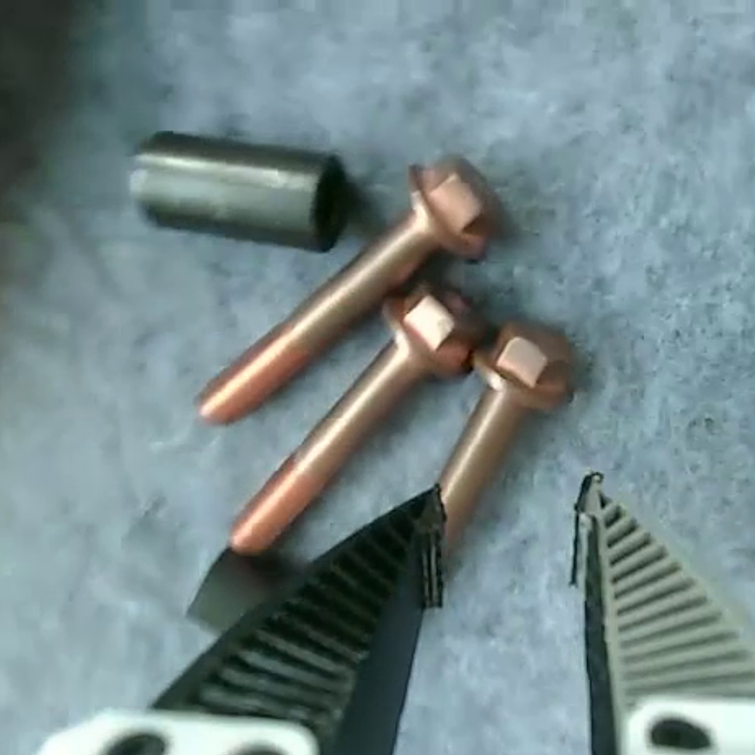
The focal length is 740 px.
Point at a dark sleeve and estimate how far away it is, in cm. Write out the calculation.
Pixel: (241, 193)
Edges: (133, 171), (348, 206)
Apparent span = sqrt((348 - 133)^2 + (206 - 171)^2) = 218 px
Actual span ≈ 3.9 cm
Distance from the camera = focal length * actual span / apparent span = 740 * 3.9 / 218 = 13.2 cm
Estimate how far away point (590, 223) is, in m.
0.140
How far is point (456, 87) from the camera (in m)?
0.139
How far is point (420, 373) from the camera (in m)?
0.146
